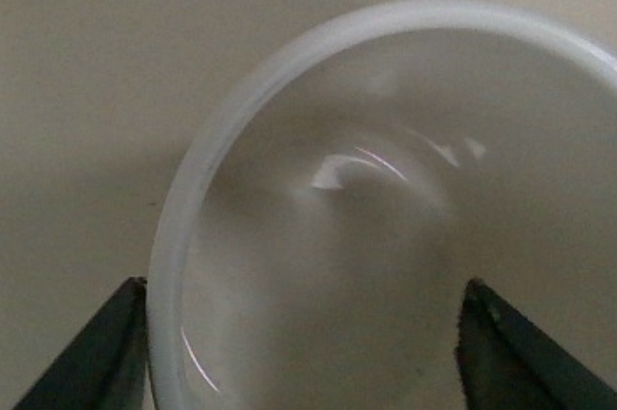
Am I, at my fingertips, closer than 5 cm to the mug?
no
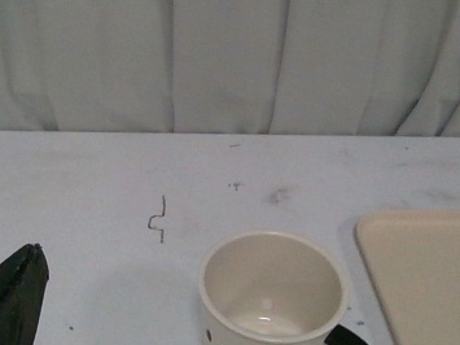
Am I, at my fingertips, closer than 16 cm to the mug?
no
